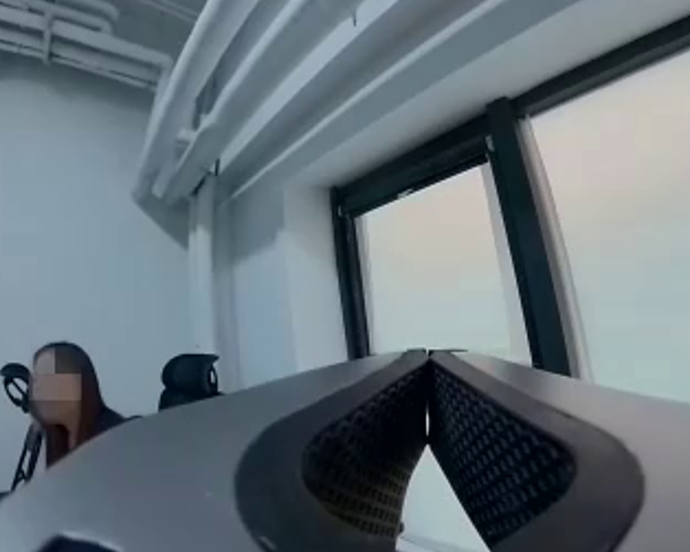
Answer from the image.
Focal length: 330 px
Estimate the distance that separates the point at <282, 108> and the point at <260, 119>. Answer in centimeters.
They're about 18.3 centimeters apart.
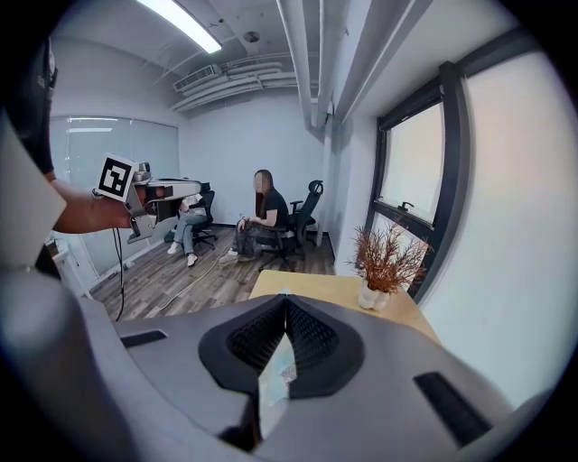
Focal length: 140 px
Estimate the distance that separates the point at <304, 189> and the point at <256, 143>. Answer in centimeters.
They're about 126.1 centimeters apart.
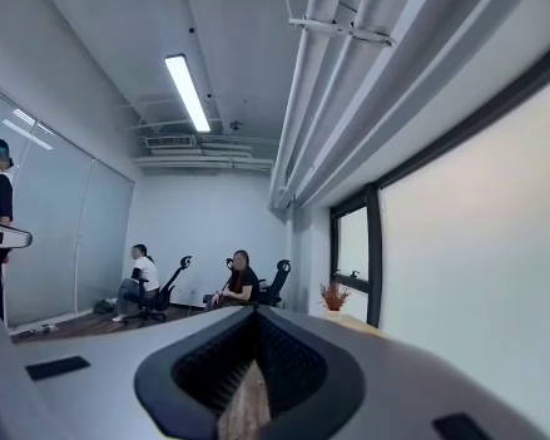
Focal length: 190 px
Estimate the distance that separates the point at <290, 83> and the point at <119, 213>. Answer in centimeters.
They're about 356.2 centimeters apart.
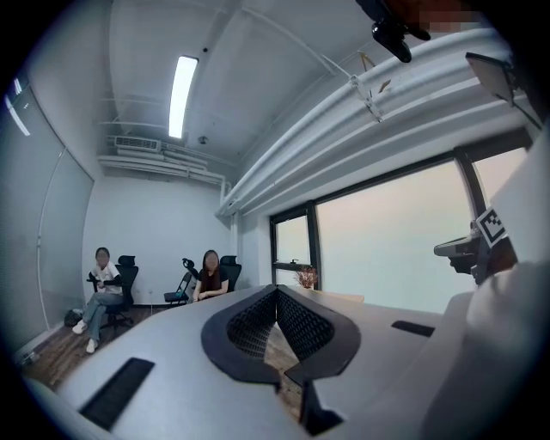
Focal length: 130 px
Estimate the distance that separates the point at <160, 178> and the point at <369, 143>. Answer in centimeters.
They're about 361.4 centimeters apart.
